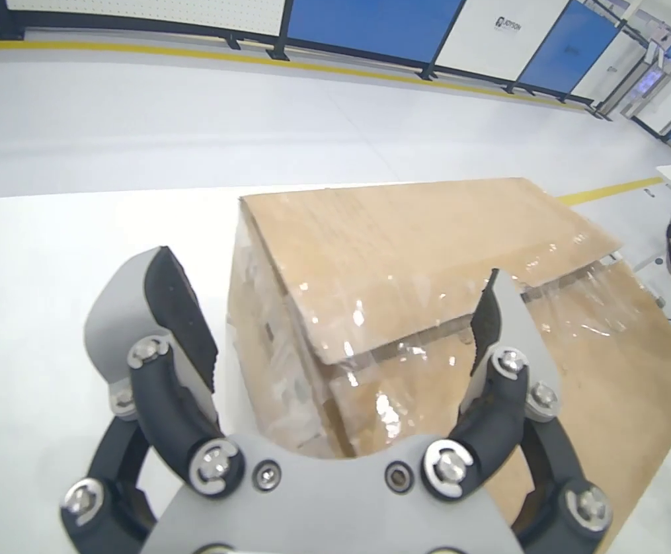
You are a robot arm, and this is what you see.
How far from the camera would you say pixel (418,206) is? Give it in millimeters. 231 mm
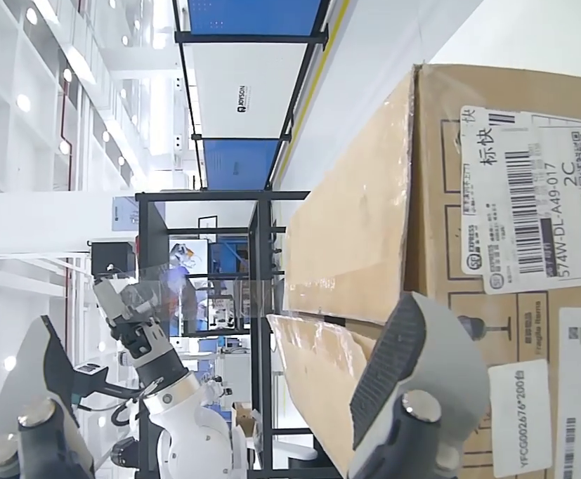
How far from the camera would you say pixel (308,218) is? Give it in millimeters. 355 mm
